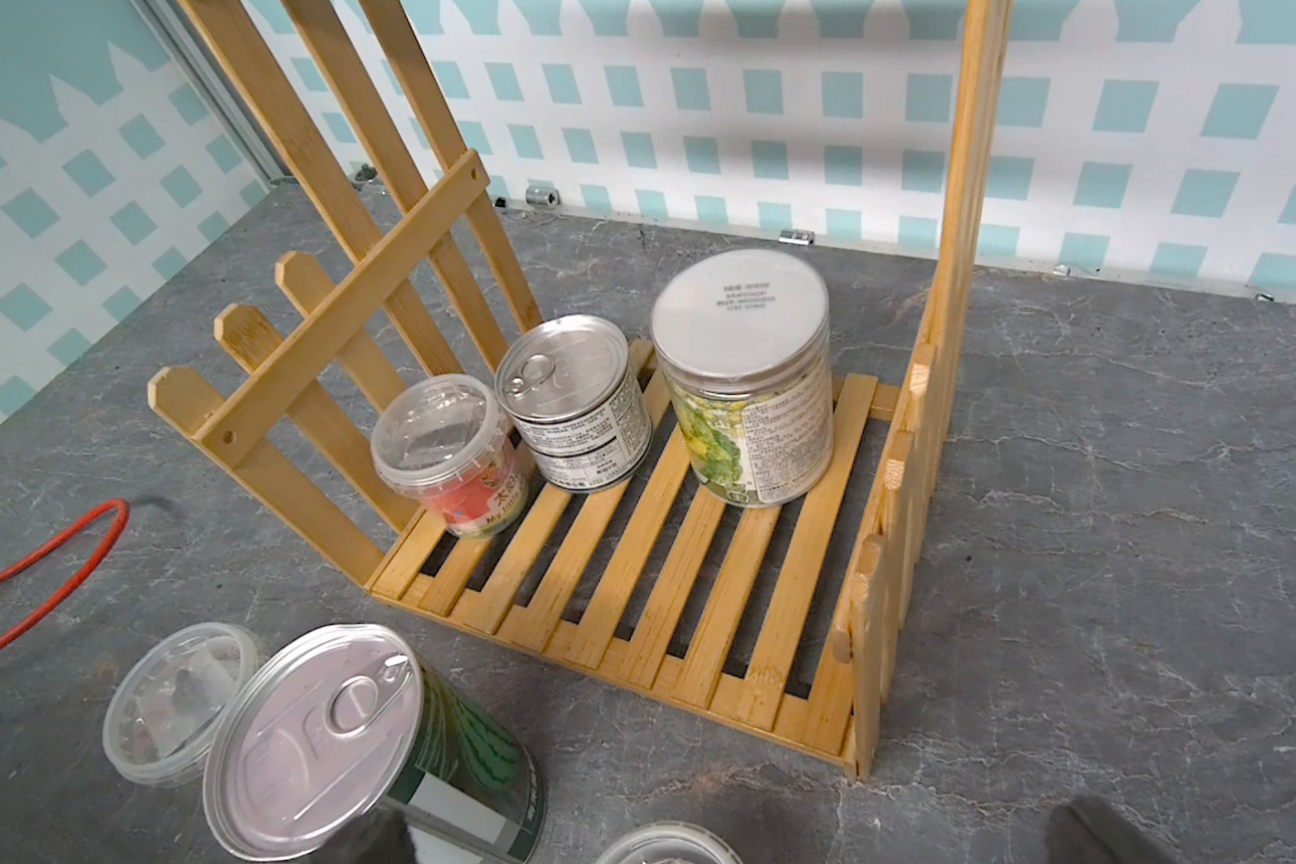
To grasp the white-lidded jar seen at (744, 309), what opening width is needed in centimeters? Leave out the unit.
Answer: 7.7
Calculate the distance from the tin can seen at (350, 728) to the white-lidded jar seen at (744, 309). Use centimeters. Leave out the unit.
Answer: 22.7
Which sits closer to the camera, the tin can seen at (350, 728) or the white-lidded jar seen at (744, 309), in this frame?
Answer: tin can
